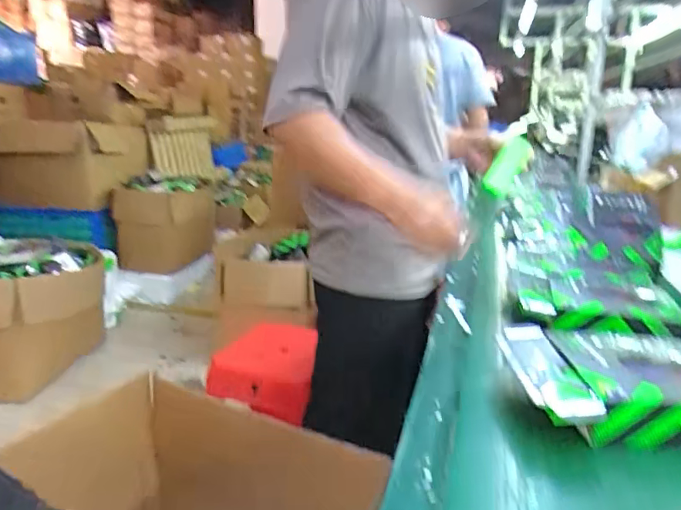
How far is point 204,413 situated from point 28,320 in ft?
4.185

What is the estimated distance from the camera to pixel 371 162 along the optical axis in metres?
0.853

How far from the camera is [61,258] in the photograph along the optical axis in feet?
6.443

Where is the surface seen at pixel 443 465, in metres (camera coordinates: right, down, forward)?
(0.100, 0.204, 0.506)

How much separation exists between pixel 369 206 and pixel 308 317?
1159 millimetres

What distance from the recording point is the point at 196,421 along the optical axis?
983 mm

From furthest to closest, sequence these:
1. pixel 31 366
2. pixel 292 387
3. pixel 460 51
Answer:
pixel 31 366 > pixel 460 51 > pixel 292 387

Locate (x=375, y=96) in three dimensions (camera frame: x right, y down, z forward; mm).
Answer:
(64, -289, 955)

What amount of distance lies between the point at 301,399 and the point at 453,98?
1407 mm

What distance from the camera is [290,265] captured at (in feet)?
6.595

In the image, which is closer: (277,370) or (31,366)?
(277,370)

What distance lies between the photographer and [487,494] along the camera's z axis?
1.517ft

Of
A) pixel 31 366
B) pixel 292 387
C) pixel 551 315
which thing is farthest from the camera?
pixel 31 366

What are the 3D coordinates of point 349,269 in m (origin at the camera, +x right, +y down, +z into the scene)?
(0.018, 0.027, 0.991)

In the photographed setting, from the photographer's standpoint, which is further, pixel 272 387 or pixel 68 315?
pixel 68 315

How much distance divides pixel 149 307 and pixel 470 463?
2450 mm

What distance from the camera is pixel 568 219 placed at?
4.546 ft

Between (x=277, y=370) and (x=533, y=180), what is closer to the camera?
(x=277, y=370)

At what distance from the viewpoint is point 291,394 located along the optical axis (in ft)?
3.913

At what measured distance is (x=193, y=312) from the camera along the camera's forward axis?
267.3 centimetres

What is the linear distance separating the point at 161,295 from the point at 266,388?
165.6 cm

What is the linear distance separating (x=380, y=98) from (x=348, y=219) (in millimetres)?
228

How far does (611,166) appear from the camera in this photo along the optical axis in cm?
221.8
